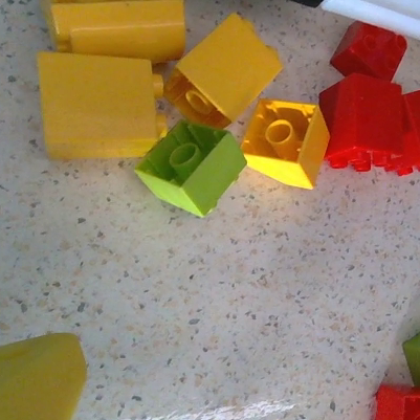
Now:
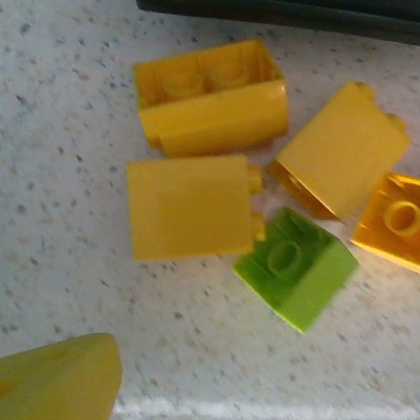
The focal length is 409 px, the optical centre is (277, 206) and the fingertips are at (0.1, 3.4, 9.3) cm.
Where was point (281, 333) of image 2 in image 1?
[180, 237]
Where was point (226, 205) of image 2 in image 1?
[134, 100]
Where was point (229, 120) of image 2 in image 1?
[135, 29]
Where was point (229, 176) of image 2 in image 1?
[136, 75]
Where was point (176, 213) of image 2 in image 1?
[87, 101]
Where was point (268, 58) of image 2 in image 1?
out of view
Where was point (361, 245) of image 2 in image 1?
[247, 155]
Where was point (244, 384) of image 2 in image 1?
[147, 284]
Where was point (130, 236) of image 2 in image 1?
[38, 132]
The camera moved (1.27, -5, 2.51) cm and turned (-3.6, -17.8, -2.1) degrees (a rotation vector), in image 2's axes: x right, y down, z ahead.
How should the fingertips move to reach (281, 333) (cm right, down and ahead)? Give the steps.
In image 1: (180, 237)
Lens distortion: small
Without the rotation = (180, 237) rotated by (3.6, 17.8, 2.1) degrees = (308, 209)
Parallax in y = 209 - 333 = -124 px
Pixels from centre = 209 - 206 = 3 px
Depth = (focal length * move down - pixels from centre * move ahead) / parallax = (409 * (-5) - 3 * 2.51) / (-124) = (-2045 - 7.53) / (-124) = -2052.53 / (-124) = 16.6 cm
Right of the camera = (x - centre x) * depth / focal length = (281 - 277) * 16.6 / 409 = 0.2 cm
Down from the camera = (y - centre y) * depth / focal length = (333 - 206) * 16.6 / 409 = 5.2 cm
Offset = (right, down, depth) - fingertips = (0.2, 5.2, 16.6) - (0.1, 3.4, 9.3) = (0.1, 1.8, 7.3) cm
If I closed now, would that point be between the fingertips? no
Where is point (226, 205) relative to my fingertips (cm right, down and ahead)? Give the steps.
In image 1: (134, 100)
Lens distortion: small
Without the rotation = (134, 100) rotated by (3.6, 17.8, 2.1) degrees = (269, 76)
Parallax in y = 76 - 205 = -129 px
Pixels from centre = 76 - 206 = -130 px
Depth = (focal length * move down - pixels from centre * move ahead) / parallax = (409 * (-5) - (-130) * 2.51) / (-129) = (-2045 - (-326.3)) / (-129) = -1718.7 / (-129) = 13.3 cm
Right of the camera = (x - centre x) * depth / focal length = (226 - 277) * 13.3 / 409 = -1.7 cm
Down from the camera = (y - centre y) * depth / focal length = (205 - 206) * 13.3 / 409 = 0.0 cm
Offset = (right, down, depth) - fingertips = (-1.7, 0.0, 13.3) - (0.1, 3.4, 9.3) = (-1.8, -3.4, 4.0) cm
If I closed now, would that point be between the fingertips? no
